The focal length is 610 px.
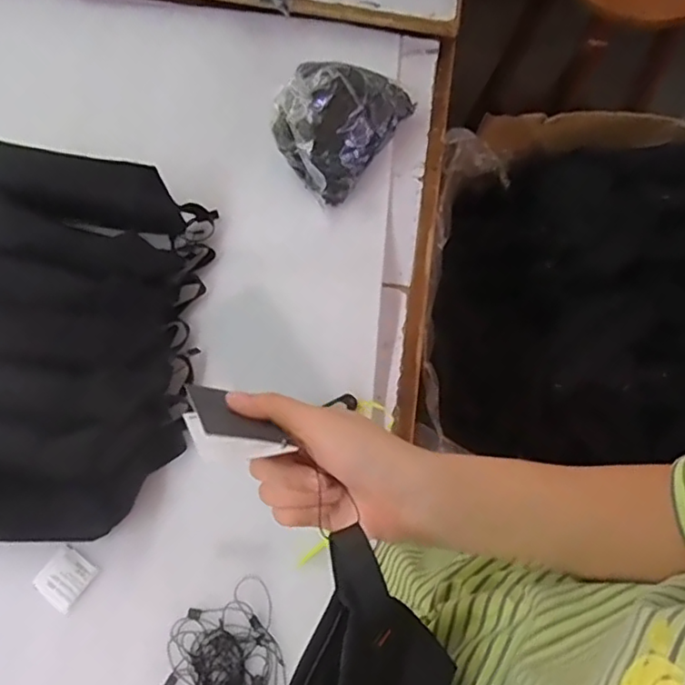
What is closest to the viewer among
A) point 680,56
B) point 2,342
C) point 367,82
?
point 2,342

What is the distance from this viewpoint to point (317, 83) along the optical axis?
0.613 meters

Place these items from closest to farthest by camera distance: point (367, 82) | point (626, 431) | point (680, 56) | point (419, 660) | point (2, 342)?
point (419, 660) < point (2, 342) < point (367, 82) < point (626, 431) < point (680, 56)

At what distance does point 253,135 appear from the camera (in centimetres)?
67.0

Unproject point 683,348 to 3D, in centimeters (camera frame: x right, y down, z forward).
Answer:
(50.4, 0.9, 89.9)

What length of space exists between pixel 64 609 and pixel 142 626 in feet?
0.214

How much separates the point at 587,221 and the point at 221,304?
57.6 cm

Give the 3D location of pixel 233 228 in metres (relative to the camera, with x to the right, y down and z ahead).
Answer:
(-0.113, -0.119, 0.633)

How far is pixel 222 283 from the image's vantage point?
24.04 inches

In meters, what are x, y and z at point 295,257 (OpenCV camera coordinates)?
(-0.048, -0.088, 0.627)

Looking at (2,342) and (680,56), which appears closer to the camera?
(2,342)

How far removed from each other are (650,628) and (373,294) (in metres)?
0.426

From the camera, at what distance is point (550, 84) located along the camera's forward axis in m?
1.781

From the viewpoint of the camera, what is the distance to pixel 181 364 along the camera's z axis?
566 millimetres

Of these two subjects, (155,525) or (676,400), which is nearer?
(155,525)

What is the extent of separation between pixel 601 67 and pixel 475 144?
100.8 centimetres

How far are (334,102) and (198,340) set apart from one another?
271mm

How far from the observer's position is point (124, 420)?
0.503 meters

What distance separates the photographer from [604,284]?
893mm

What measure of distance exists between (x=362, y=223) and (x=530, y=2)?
50.72 inches

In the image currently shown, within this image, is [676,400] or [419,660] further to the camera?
[676,400]

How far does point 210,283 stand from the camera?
1.995 feet

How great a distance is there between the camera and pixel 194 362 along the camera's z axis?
1.837ft
